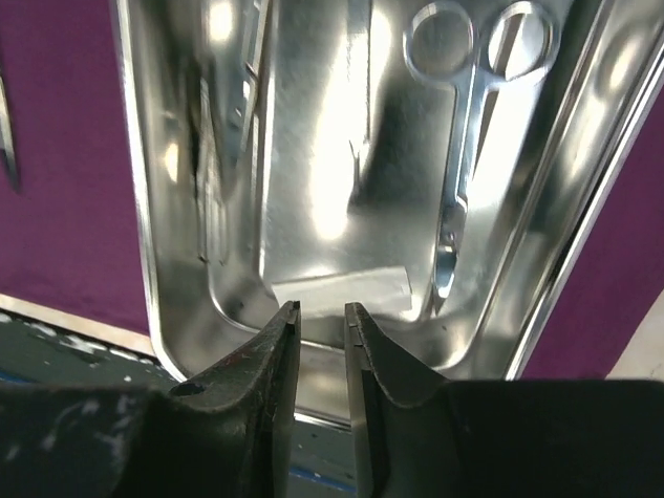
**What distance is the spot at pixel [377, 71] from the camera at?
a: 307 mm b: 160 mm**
b

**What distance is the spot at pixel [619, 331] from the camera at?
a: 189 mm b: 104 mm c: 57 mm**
a

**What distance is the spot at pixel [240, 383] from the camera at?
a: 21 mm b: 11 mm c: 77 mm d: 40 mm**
c

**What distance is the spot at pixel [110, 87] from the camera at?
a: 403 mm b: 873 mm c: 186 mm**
c

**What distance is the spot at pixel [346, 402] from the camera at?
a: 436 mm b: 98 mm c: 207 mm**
c

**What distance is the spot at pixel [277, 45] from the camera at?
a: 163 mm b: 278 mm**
a

